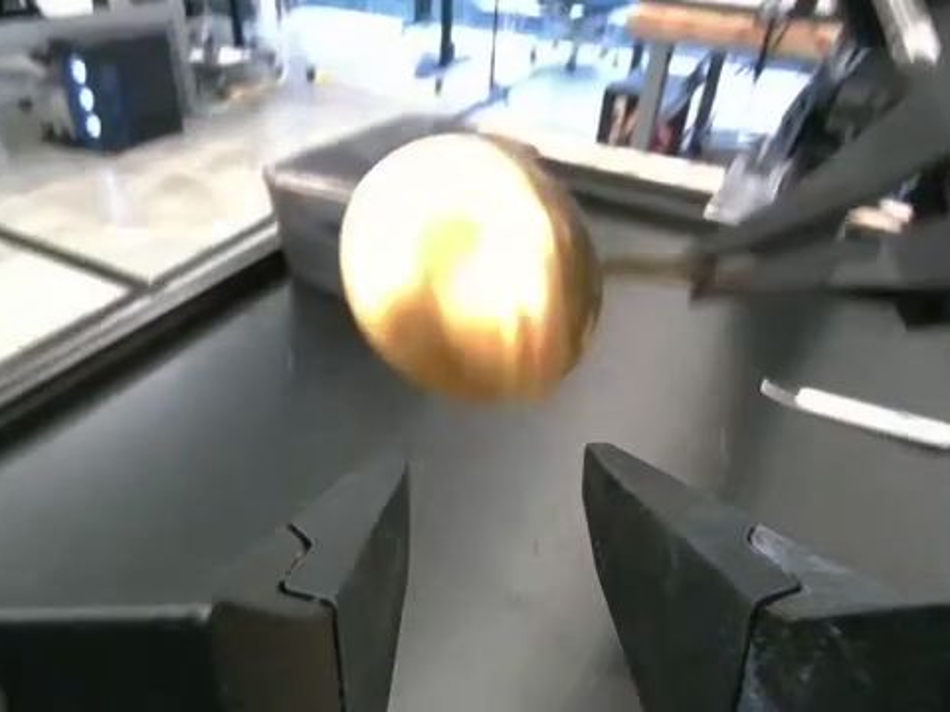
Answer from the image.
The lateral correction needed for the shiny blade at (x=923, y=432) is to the right.
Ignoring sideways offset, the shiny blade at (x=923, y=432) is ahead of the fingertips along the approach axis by 0.24 meters.
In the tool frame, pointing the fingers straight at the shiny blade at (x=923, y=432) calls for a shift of 0.27 meters right and 0.11 meters down.
